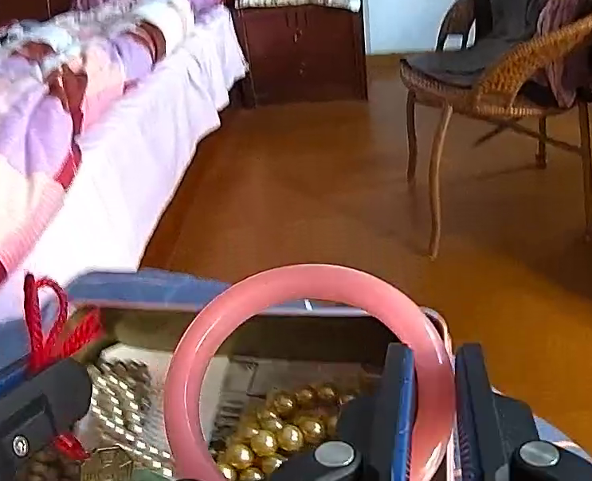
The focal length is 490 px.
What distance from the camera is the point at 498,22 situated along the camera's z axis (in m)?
1.099

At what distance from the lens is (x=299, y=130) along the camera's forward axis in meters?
1.814

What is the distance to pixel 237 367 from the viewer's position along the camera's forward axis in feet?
0.800

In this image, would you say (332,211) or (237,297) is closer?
(237,297)

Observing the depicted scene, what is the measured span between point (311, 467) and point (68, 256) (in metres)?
0.848

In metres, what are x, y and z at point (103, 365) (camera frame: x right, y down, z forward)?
(-0.108, 0.066, 0.248)

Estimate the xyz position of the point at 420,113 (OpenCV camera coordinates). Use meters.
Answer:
(0.403, -0.426, 1.558)

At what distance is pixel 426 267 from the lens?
1.136 meters

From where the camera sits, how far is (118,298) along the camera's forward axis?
31.0cm

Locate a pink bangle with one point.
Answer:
(298, 289)

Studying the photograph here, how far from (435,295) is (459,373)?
1006 mm

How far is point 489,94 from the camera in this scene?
861mm

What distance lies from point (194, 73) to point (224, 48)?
12.54 inches

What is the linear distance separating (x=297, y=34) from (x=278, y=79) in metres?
0.203

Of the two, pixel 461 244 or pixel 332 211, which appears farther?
pixel 332 211

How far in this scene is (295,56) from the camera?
1843 millimetres

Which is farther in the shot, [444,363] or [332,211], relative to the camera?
[332,211]

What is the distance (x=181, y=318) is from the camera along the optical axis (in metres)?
0.235
